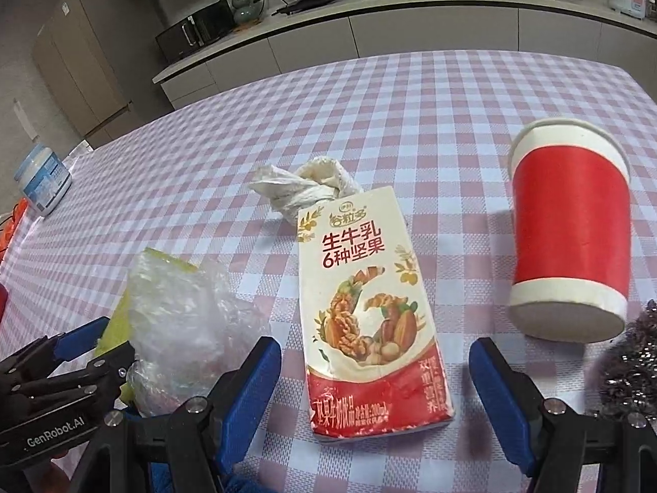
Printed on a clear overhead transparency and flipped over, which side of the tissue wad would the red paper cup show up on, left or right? Left.
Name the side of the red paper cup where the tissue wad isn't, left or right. Right.
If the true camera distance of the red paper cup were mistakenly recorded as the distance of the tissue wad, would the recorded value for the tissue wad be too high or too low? Too low.
